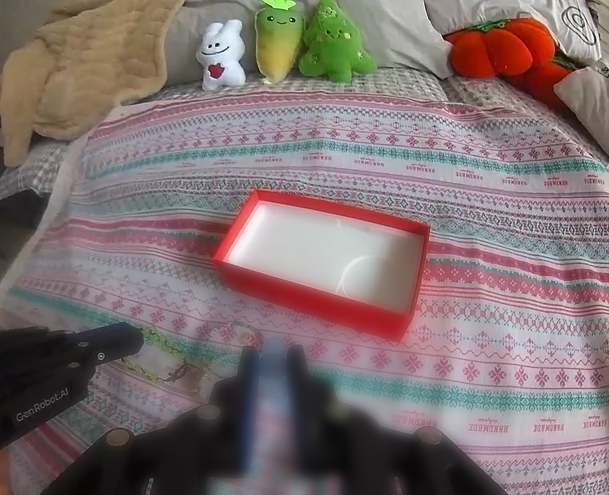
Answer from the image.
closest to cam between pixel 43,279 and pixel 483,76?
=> Pixel 43,279
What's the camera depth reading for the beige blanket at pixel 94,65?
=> 638mm
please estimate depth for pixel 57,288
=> 313mm
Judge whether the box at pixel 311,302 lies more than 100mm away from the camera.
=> Yep
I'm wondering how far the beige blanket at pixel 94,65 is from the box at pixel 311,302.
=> 996mm
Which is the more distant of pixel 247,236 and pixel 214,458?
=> Pixel 247,236
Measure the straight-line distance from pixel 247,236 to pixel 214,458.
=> 249mm
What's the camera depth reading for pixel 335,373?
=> 238mm
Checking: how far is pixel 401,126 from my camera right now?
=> 413mm
